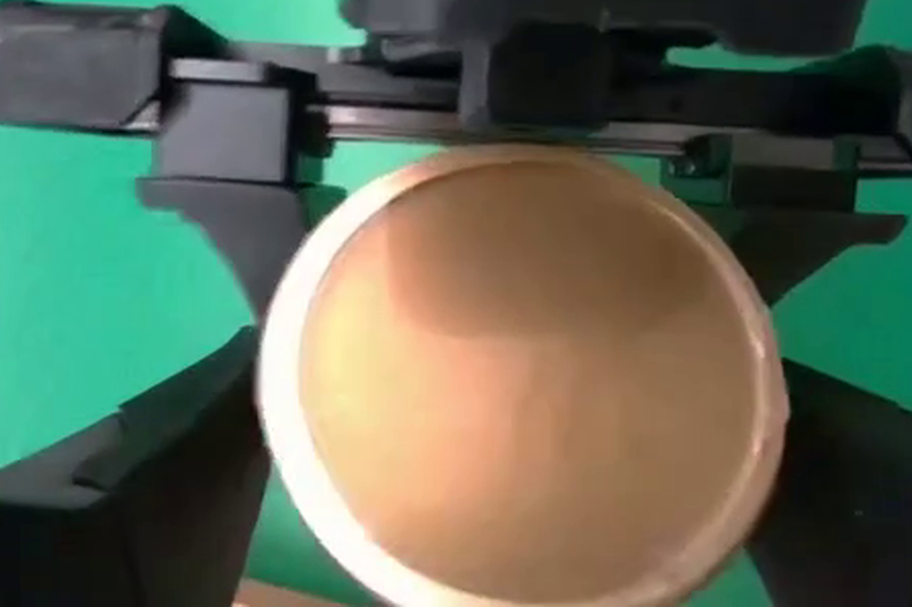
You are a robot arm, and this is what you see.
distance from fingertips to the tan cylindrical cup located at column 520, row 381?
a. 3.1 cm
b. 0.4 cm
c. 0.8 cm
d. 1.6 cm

a. 3.1 cm

